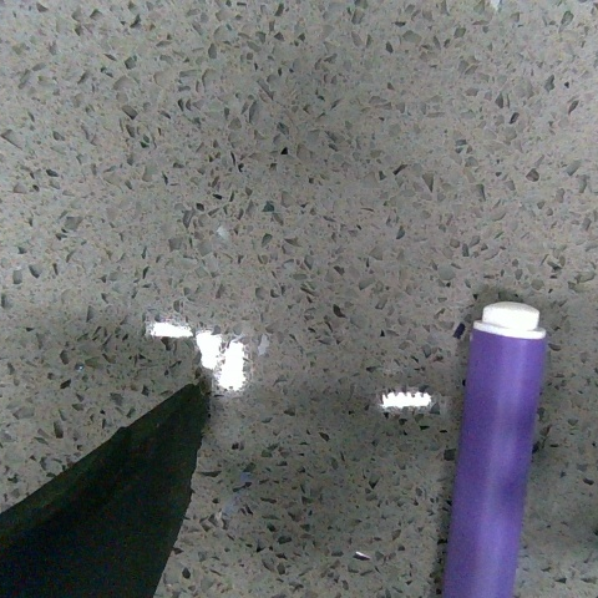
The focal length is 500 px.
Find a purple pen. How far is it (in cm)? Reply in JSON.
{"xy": [507, 341], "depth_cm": 9.6}
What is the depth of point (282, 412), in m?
0.10
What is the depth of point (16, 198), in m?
0.09
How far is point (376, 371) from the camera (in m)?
0.10
